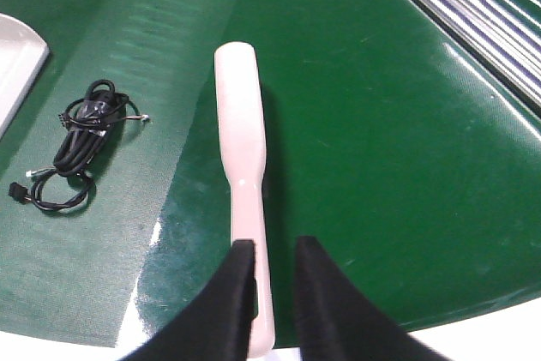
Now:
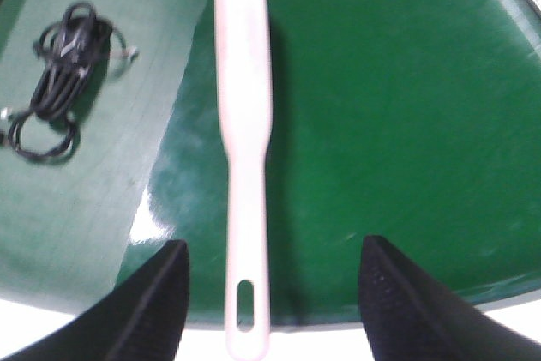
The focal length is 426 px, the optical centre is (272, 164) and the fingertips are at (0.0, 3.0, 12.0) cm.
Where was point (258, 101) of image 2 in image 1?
[253, 135]
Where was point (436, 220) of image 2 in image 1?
[430, 242]
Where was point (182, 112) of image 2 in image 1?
[187, 163]
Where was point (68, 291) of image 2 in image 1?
[77, 331]
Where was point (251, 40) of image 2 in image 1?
[246, 90]
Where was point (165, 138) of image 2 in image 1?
[172, 186]
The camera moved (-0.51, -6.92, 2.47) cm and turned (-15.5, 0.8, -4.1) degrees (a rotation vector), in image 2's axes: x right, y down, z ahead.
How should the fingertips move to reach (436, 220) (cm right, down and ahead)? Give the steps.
In image 1: (430, 242)
Lens distortion: small
Without the rotation = (430, 242) rotated by (15.5, -0.8, 4.1) degrees = (419, 136)
Shift in y = 136 - 220 = -84 px
Pixels from centre = 136 - 164 = -28 px
Depth = (focal length * move down - pixels from centre * move ahead) / shift = (426 * (-6.92) - (-28) * 2.47) / (-84) = (-2947.92 - (-69.16)) / (-84) = -2878.76 / (-84) = 34.3 cm
Right of the camera = (x - centre x) * depth / focal length = (436 - 272) * 34.3 / 426 = 13.2 cm
Down from the camera = (y - centre y) * depth / focal length = (220 - 164) * 34.3 / 426 = 4.5 cm
Offset = (right, down, depth) - fingertips = (13.2, 4.5, 34.3) - (0.0, 3.0, 12.0) = (13.2, 1.5, 22.3) cm
If I closed now, would that point be between the fingertips? no
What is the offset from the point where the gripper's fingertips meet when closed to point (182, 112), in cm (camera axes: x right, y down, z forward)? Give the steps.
In image 1: (187, 163)
Lens distortion: small
Without the rotation = (187, 163) rotated by (15.5, -0.8, 4.1) degrees = (182, 38)
Shift in y = 38 - 112 = -74 px
Pixels from centre = 38 - 164 = -126 px
Depth = (focal length * move down - pixels from centre * move ahead) / shift = (426 * (-6.92) - (-126) * 2.47) / (-74) = (-2947.92 - (-311.22)) / (-74) = -2636.7 / (-74) = 35.6 cm
Right of the camera = (x - centre x) * depth / focal length = (182 - 272) * 35.6 / 426 = -7.5 cm
Down from the camera = (y - centre y) * depth / focal length = (112 - 164) * 35.6 / 426 = -4.3 cm
Offset = (right, down, depth) - fingertips = (-7.5, -4.3, 35.6) - (0.0, 3.0, 12.0) = (-7.5, -7.3, 23.6) cm
If I closed now, would that point be between the fingertips? no
